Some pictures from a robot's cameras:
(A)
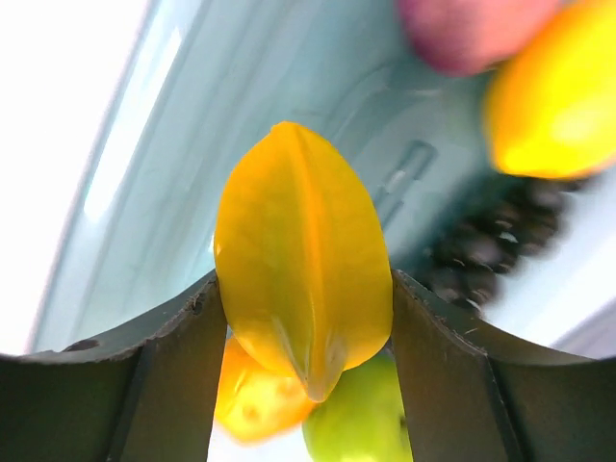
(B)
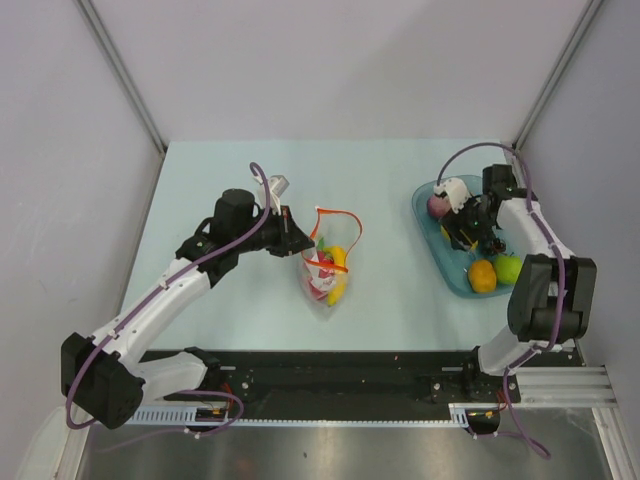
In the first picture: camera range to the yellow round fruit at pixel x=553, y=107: 14.9 cm
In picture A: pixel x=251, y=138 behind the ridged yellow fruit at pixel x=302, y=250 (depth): 9.3 cm
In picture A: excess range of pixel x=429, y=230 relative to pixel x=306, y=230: 12.3 cm
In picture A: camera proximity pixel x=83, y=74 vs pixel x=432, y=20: Pixel x=432, y=20
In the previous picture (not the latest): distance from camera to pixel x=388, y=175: 21.7 cm
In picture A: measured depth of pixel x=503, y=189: 20.7 cm
